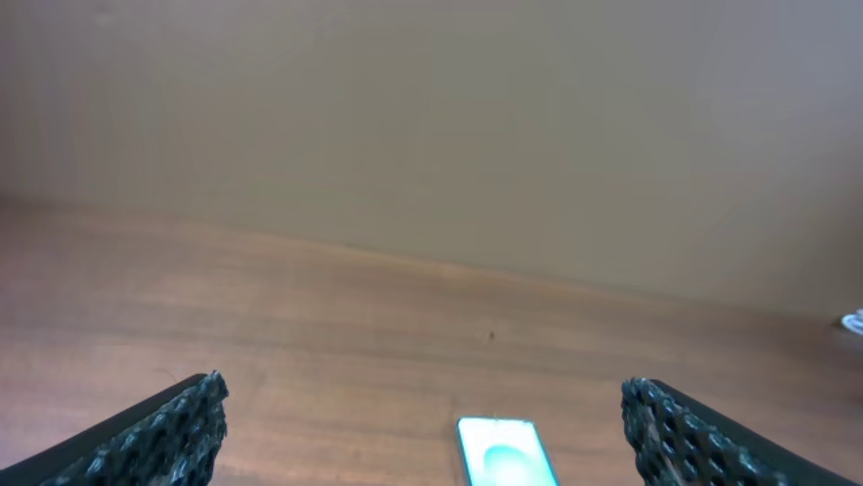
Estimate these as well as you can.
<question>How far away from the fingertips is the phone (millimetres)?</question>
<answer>280 mm</answer>
